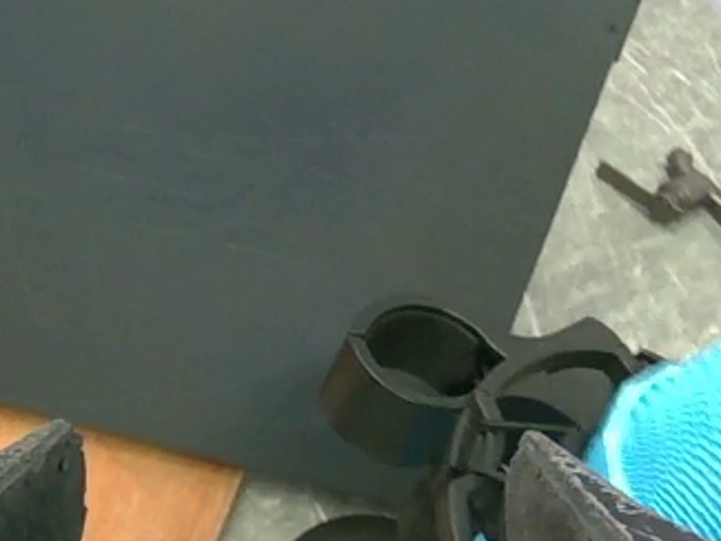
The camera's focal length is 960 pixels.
Taking depth into account, pixel <393, 477> and pixel <435, 187> are 6.2 inches apart.
The camera is separated from pixel <393, 477> by 19.4 inches.
The estimated distance from pixel <387, 417> to pixel <21, 267> is 9.2 inches.
Measured from the camera, pixel <415, 47> is 16.1 inches away.
